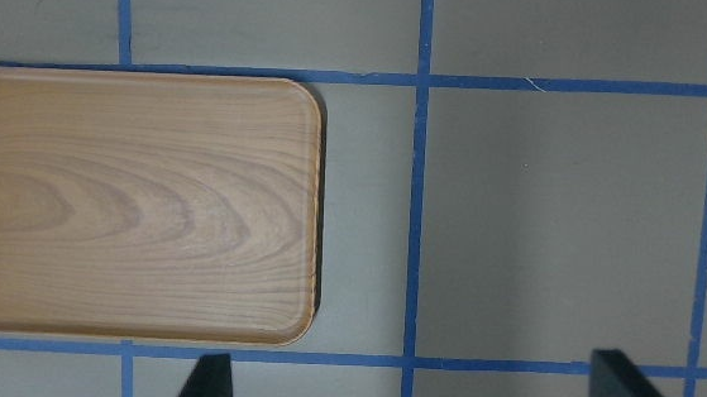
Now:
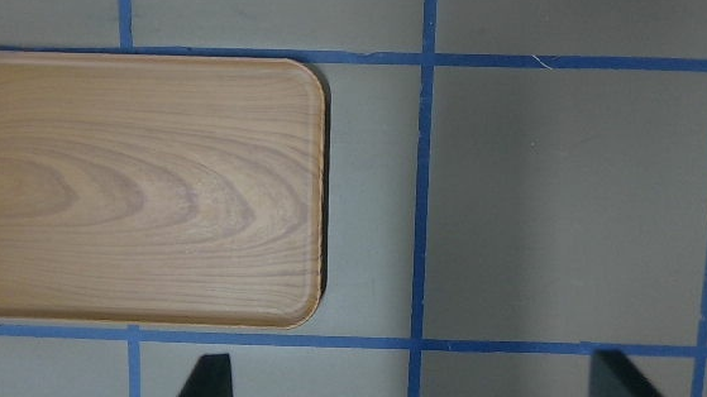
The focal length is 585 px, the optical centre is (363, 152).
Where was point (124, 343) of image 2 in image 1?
[117, 358]
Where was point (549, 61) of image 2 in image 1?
[542, 84]
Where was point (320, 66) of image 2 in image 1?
[317, 86]
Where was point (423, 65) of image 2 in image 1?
[418, 86]
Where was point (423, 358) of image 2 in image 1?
[415, 376]
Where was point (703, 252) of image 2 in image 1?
[693, 273]
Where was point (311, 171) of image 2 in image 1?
[307, 189]
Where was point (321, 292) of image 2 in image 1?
[315, 309]
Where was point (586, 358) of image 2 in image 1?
[576, 376]
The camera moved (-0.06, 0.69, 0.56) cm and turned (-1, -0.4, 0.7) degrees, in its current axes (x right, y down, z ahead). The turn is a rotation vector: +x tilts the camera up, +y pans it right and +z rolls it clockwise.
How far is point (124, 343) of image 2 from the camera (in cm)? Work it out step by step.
Same point in image 1: (117, 358)
Lens distortion: small
Corrected for the turn = (117, 358) rotated by (1, 0.4, -0.7) degrees = (126, 349)
Shift in y = 349 - 343 = 6 px, too small to triangulate
Estimated depth ≈ 50.4 cm
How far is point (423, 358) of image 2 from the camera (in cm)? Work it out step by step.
Same point in image 1: (415, 376)
Lens distortion: small
Corrected for the turn = (415, 376) rotated by (1, 0.4, -0.7) degrees = (421, 364)
Shift in y = 364 - 358 = 6 px, too small to triangulate
Estimated depth ≈ 50.2 cm
